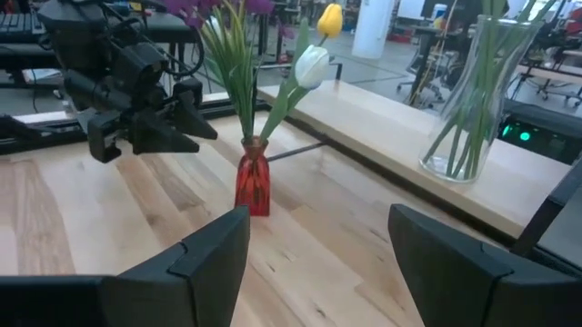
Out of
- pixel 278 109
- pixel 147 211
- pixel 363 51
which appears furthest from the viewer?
pixel 363 51

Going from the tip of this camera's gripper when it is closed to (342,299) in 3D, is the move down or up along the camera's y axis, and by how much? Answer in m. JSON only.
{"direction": "down", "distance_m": 0.131}

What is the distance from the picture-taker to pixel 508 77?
250 millimetres

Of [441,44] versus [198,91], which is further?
[441,44]

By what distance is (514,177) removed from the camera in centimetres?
31.1

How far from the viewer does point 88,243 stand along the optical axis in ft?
1.160

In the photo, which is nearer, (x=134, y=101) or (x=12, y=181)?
(x=134, y=101)

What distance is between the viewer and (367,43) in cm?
494.4

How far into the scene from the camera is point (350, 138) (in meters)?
0.352

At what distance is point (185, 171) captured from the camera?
0.514 metres

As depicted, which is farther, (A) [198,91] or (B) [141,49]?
(A) [198,91]

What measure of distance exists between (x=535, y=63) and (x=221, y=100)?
274.1cm

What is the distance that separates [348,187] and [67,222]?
42.0cm

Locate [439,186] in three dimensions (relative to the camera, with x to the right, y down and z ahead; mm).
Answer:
(141, 21, 281)

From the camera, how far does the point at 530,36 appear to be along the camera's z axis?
0.758ft

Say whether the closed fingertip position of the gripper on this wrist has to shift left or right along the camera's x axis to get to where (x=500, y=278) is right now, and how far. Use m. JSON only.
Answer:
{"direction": "right", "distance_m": 0.031}

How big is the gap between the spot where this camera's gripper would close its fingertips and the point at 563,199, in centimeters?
21.6

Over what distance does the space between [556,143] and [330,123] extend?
2701mm

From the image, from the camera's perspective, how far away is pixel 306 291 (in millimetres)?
332

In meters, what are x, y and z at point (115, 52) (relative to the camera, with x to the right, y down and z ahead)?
(-0.211, -0.136, 0.352)

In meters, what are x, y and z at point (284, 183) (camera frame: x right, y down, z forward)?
(-0.014, 0.031, 0.518)

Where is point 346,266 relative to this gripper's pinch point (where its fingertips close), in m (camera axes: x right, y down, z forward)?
(0.058, 0.109, 0.261)

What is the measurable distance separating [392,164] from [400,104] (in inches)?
8.63

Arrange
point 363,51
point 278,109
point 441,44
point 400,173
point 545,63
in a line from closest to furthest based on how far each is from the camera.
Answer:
point 400,173 < point 278,109 < point 545,63 < point 441,44 < point 363,51

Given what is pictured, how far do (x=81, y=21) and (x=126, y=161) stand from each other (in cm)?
25.3

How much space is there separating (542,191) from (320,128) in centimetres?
24.3

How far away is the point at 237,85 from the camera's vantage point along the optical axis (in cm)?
35.8
